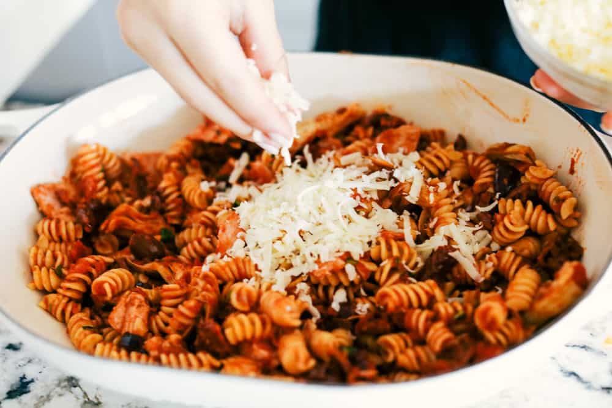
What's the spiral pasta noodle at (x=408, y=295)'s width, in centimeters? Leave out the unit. 1.2
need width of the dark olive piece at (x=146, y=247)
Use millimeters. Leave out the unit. 14
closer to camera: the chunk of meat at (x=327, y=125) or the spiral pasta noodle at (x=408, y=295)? spiral pasta noodle
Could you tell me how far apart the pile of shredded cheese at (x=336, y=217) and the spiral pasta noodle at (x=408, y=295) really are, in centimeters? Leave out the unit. 6.7
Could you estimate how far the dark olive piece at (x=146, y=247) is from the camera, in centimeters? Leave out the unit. 49.2
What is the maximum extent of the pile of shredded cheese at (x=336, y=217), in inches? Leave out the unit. 5.5
